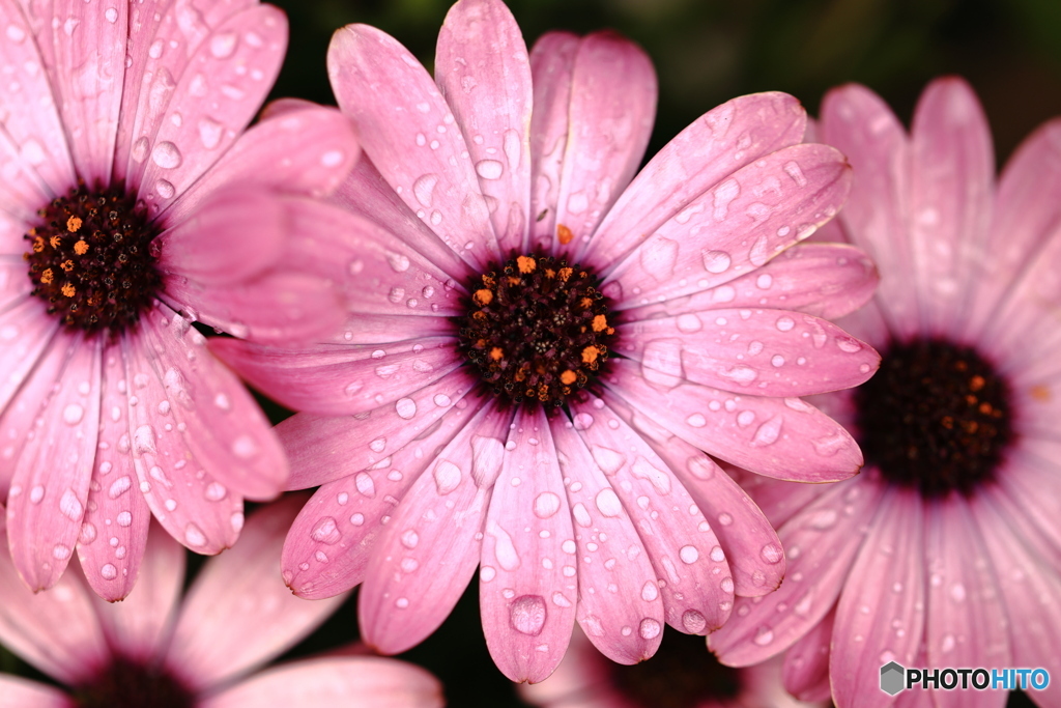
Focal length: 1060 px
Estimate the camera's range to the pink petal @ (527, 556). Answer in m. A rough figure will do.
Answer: That's 0.08 metres.
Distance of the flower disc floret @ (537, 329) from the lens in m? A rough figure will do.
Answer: About 0.09 metres.
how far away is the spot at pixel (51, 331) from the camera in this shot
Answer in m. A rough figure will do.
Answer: Somewhere near 0.09 metres.
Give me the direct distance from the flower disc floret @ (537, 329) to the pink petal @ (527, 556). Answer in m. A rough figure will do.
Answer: Estimated: 0.02 metres.
